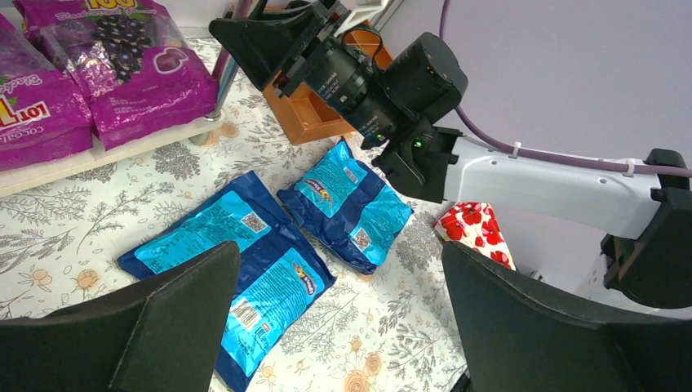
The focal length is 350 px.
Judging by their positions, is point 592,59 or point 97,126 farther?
point 592,59

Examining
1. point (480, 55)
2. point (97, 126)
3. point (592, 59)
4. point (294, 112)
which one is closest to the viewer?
point (97, 126)

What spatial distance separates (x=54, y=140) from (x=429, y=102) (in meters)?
0.339

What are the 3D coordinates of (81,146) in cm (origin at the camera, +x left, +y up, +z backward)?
(25.9, 5.2, -33.7)

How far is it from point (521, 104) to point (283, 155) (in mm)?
519

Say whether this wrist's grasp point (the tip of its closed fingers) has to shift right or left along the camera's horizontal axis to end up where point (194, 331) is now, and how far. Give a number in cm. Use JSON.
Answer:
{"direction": "left", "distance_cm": 4.3}

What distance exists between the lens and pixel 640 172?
12.14 inches

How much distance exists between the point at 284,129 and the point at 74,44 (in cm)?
30.6

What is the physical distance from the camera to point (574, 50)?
65.0cm

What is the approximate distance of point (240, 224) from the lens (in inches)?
17.84

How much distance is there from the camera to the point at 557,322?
0.069 metres

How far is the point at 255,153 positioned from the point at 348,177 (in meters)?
0.153

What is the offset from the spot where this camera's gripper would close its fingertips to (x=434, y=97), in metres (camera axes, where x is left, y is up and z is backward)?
(-0.081, 0.112, -0.170)

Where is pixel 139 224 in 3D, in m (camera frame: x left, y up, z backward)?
(0.245, -0.029, -0.411)

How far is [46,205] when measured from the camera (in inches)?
14.54

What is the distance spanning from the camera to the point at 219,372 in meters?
0.375

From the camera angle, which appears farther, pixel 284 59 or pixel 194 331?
pixel 284 59

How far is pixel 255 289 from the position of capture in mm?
408

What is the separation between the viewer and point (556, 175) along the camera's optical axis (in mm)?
319

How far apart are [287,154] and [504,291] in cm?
51.4

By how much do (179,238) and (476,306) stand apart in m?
0.373

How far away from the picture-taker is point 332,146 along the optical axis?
2.105 feet

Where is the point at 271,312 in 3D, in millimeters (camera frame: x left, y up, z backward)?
(89, -131, -407)

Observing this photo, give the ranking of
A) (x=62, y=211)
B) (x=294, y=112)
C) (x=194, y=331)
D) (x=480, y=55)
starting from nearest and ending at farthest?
(x=194, y=331)
(x=62, y=211)
(x=294, y=112)
(x=480, y=55)

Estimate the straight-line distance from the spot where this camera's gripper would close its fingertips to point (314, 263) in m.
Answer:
0.345

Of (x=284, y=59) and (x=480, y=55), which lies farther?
(x=480, y=55)

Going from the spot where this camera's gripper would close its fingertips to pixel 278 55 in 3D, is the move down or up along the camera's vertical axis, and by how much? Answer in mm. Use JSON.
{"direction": "up", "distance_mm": 154}
